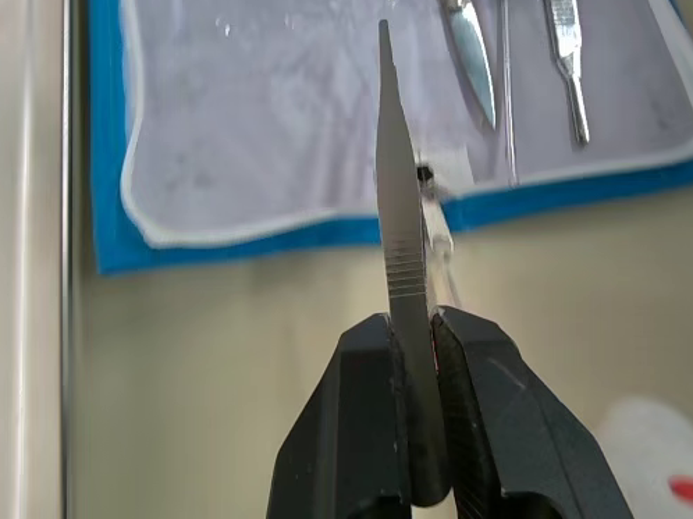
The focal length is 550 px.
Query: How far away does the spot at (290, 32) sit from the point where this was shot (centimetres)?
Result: 16.9 cm
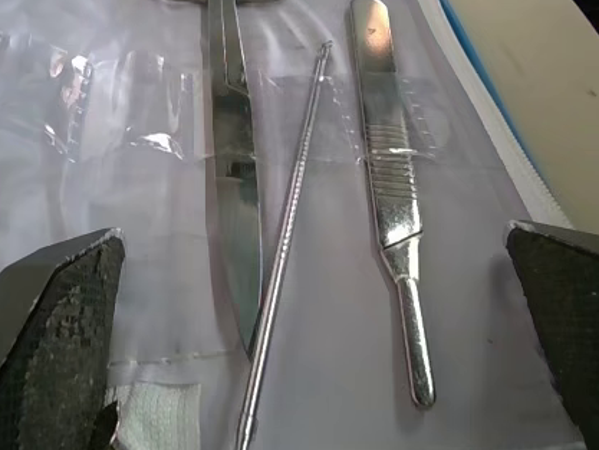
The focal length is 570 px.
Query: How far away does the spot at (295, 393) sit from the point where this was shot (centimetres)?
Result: 8.7 cm
